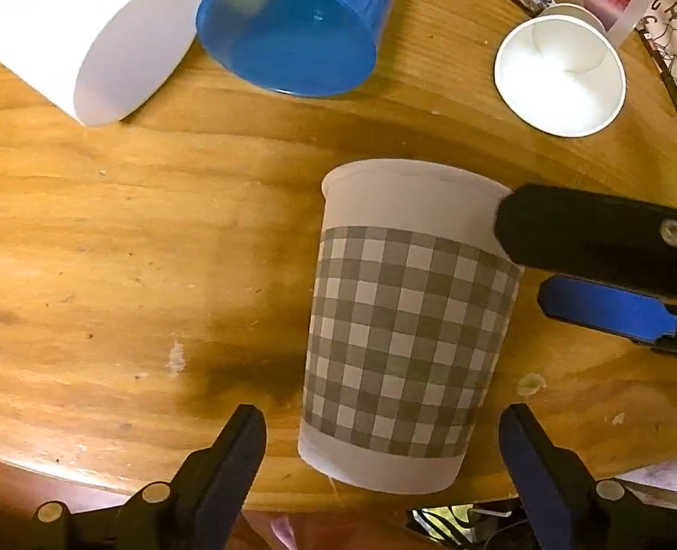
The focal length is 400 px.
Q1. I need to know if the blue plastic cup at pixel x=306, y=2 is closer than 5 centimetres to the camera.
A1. no

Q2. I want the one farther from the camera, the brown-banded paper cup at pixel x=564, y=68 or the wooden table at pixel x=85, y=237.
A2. brown-banded paper cup

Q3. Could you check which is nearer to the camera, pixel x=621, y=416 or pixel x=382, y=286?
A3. pixel x=382, y=286

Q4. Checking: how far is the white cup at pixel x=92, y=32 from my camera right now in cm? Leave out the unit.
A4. 8.9

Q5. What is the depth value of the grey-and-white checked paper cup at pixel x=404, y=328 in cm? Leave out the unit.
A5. 9.2

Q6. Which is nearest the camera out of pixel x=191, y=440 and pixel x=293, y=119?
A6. pixel x=191, y=440

